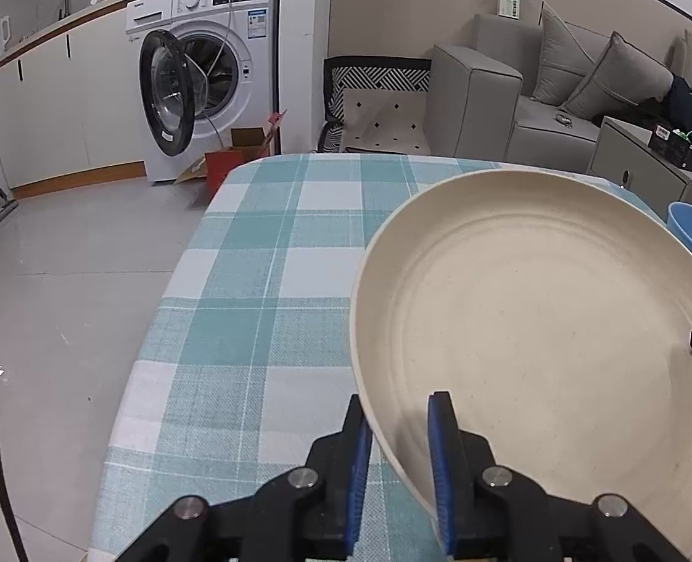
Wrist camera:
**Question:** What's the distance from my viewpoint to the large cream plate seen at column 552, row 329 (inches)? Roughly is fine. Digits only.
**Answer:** 6

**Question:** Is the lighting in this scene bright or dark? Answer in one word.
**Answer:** Bright

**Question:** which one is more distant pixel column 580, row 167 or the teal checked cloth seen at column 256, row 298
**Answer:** pixel column 580, row 167

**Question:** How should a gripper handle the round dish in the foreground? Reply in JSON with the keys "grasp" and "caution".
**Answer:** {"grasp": "pinch the rim between the two jaws", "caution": "grip firmly but gently and keep it from slipping or tilting suddenly"}

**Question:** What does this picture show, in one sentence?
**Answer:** A black two-jawed gripper is at a large cream plate above a table with a teal and white checked cloth, with an open front-loading washing machine and a grey sofa in the background.

